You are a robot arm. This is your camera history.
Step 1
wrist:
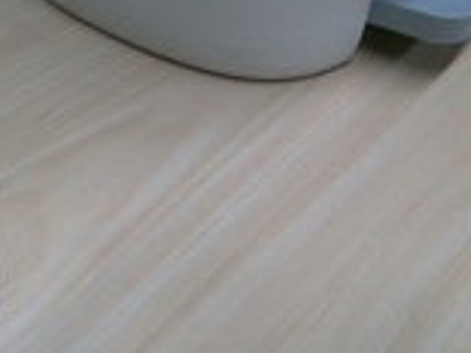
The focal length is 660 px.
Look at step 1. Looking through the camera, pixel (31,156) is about 8.5 inches away.
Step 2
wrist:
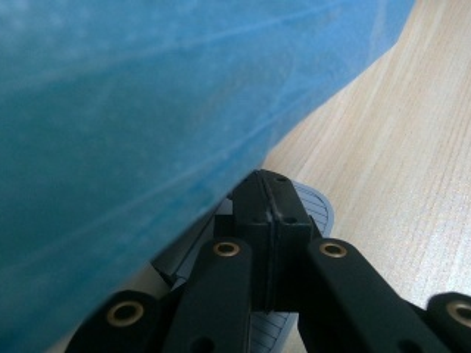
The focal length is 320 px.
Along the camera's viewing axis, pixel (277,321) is 3.5 inches out.
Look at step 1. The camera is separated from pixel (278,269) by 7.4 inches.
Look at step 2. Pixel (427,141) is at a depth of 5.6 inches.
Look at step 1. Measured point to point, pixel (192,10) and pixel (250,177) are 2.5 inches apart.
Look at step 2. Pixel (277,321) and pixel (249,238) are 1.2 inches apart.
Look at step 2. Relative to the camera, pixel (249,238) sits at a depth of 3.0 inches.
